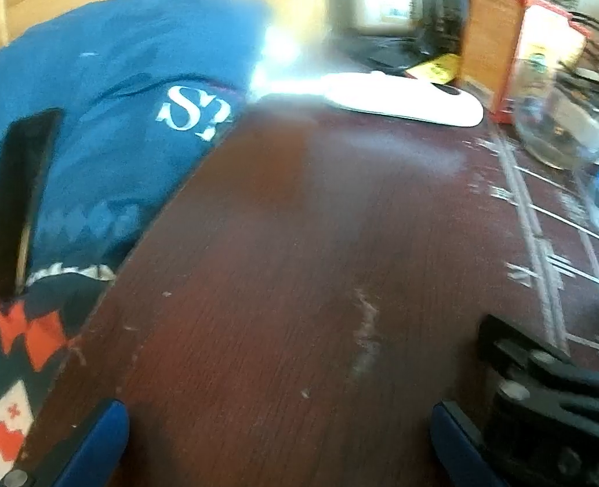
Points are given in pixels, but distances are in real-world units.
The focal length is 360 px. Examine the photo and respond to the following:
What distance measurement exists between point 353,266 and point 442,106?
88 millimetres

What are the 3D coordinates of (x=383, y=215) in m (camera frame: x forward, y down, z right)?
(0.089, -0.008, 0.021)

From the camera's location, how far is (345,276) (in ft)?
0.244

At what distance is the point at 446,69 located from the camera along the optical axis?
186mm

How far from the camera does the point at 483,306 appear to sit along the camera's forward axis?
0.072 m

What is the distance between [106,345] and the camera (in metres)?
0.060

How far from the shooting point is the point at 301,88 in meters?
0.143

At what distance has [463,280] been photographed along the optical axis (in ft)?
0.253

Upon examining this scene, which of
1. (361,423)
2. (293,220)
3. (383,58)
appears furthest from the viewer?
(383,58)

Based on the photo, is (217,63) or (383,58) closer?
(217,63)

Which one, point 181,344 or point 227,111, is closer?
point 181,344

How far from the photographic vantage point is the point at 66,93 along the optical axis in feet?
0.334

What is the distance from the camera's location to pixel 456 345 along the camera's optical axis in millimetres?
65

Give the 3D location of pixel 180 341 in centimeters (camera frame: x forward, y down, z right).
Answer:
(6.1, 1.8, -2.2)

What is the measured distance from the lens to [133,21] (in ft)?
0.357

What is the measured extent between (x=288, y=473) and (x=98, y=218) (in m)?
0.081

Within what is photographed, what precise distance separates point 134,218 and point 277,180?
40 mm

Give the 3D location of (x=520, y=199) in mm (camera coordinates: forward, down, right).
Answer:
(107, -18, 77)

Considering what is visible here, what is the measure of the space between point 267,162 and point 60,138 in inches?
2.80

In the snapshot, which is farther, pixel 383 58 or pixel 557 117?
pixel 383 58

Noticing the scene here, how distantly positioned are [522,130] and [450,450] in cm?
15.4

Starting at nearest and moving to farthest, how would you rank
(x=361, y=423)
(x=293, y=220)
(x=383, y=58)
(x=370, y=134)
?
(x=361, y=423)
(x=293, y=220)
(x=370, y=134)
(x=383, y=58)

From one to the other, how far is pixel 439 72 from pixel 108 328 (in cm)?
20.8
